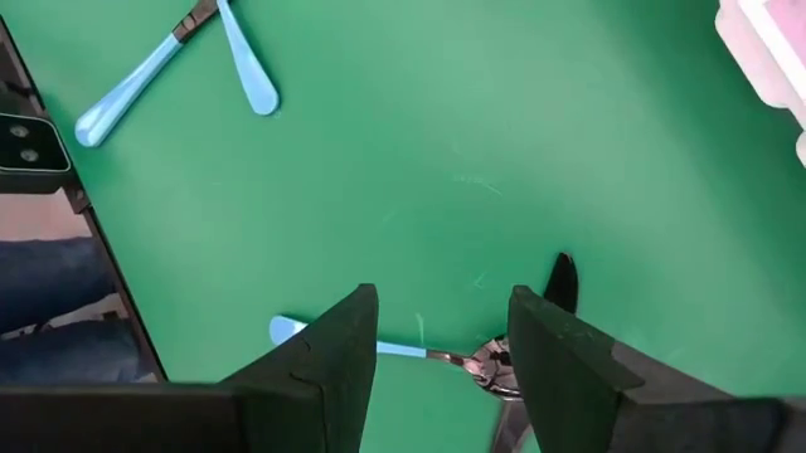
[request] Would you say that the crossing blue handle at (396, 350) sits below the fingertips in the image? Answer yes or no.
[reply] yes
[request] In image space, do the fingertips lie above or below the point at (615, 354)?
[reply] above
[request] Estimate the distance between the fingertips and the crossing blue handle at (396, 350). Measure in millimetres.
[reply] 121 millimetres
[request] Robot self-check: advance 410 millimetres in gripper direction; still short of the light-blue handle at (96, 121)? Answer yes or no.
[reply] no
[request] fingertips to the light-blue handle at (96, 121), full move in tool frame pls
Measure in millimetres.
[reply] left by 218 millimetres, up by 28 millimetres, forward by 182 millimetres
